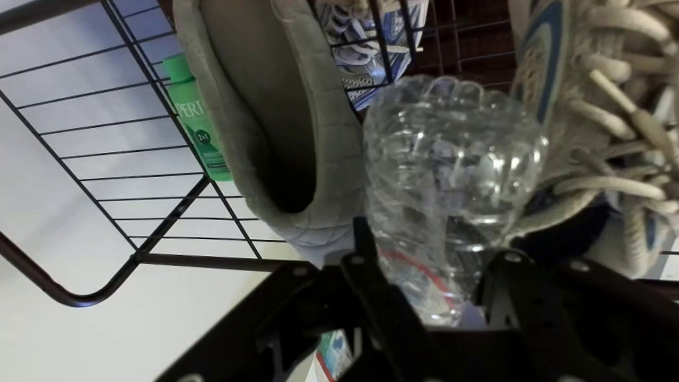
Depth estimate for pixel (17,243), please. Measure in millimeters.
658 mm from the camera.

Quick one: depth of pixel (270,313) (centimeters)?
10.0 cm or so.

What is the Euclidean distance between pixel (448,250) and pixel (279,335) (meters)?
About 0.074 m, straight-line.

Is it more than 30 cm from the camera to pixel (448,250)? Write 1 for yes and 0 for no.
0

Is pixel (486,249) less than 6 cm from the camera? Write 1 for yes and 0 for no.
0

